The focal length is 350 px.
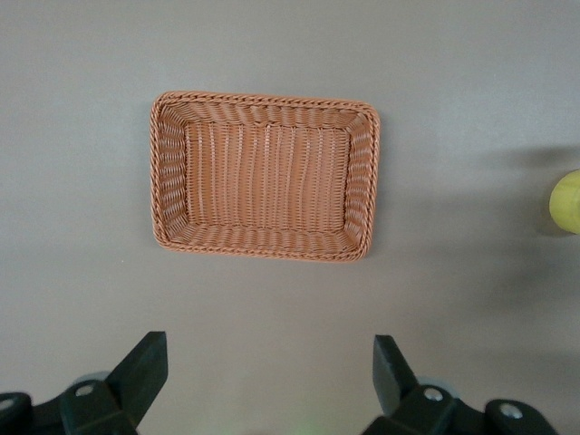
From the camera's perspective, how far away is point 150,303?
2.099 ft

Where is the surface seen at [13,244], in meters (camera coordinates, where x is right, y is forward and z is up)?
(-0.504, 0.627, -0.041)

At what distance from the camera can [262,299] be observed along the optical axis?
633 mm

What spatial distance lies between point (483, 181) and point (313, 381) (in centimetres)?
46.8

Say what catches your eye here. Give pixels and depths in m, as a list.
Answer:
- tape (566, 200): 0.558 m
- empty brown wicker basket (263, 101): 0.522 m

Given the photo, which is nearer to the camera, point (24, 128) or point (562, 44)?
point (562, 44)

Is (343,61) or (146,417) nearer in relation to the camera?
(343,61)

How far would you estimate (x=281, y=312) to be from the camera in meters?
0.64

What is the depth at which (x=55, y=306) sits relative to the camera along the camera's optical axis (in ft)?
2.12

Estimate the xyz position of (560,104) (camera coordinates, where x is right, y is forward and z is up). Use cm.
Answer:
(43.5, 56.6, 19.0)

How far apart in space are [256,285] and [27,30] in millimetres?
565

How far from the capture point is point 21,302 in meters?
0.65

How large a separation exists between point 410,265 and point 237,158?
1.151 feet

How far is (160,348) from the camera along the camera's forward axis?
145 millimetres

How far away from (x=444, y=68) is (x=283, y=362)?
0.58 metres

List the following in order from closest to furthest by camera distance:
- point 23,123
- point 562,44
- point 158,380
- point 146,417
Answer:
point 158,380, point 562,44, point 23,123, point 146,417

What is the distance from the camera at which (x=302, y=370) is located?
653mm

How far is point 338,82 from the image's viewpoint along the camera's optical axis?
0.57 m
